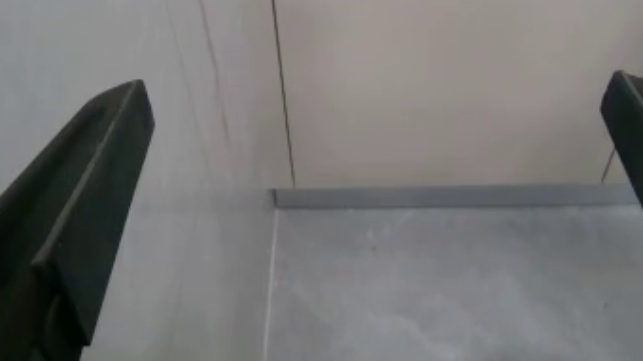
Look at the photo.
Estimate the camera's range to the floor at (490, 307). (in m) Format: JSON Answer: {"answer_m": 0.809}
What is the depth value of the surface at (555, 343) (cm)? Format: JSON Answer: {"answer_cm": 77.7}
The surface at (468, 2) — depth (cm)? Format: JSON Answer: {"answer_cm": 61.6}
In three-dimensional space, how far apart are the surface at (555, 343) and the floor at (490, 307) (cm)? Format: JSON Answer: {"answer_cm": 8.7}
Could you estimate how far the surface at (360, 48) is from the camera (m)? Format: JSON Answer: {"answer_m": 0.661}
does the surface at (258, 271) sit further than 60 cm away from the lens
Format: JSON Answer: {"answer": true}
